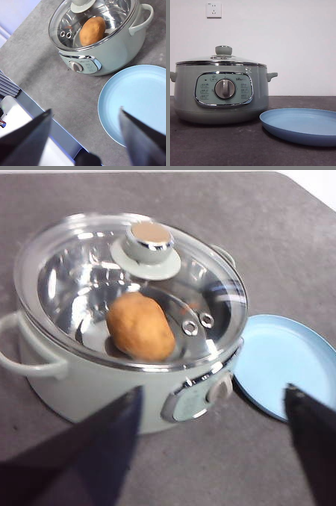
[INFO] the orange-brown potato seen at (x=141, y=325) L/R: Left.
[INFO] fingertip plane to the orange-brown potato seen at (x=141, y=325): 230 millimeters.
